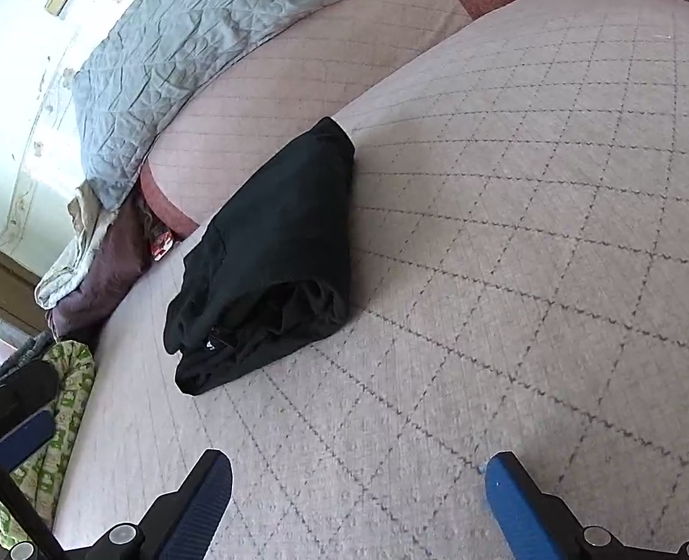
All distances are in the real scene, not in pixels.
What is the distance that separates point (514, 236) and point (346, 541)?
158mm

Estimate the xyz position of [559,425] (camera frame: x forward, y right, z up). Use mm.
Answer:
(106, 71, -45)

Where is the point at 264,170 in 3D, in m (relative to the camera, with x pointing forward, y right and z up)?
(0.328, -0.069, 0.098)

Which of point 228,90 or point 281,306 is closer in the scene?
point 281,306

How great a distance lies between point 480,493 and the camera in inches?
4.36

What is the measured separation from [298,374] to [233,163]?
541mm

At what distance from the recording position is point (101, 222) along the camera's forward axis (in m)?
0.78

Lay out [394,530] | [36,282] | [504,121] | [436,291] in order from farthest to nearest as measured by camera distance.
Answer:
[36,282], [504,121], [436,291], [394,530]

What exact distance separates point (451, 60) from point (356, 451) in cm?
39.9

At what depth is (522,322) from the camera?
0.14 m

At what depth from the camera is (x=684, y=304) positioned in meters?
0.10

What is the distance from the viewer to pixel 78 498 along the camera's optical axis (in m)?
0.43

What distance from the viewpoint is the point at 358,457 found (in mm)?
160

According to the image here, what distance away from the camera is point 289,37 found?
520mm

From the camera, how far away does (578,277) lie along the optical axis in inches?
5.37

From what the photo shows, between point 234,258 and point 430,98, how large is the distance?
0.23m

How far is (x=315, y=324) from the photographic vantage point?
23.8 centimetres

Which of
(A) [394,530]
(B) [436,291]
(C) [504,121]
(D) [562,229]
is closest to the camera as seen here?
(A) [394,530]

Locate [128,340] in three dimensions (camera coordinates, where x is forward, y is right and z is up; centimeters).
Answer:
(63.8, -40.3, -9.8)

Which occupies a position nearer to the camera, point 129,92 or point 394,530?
point 394,530

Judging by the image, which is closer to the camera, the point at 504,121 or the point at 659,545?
the point at 659,545

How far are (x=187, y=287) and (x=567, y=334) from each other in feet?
1.05

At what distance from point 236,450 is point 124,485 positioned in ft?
0.73
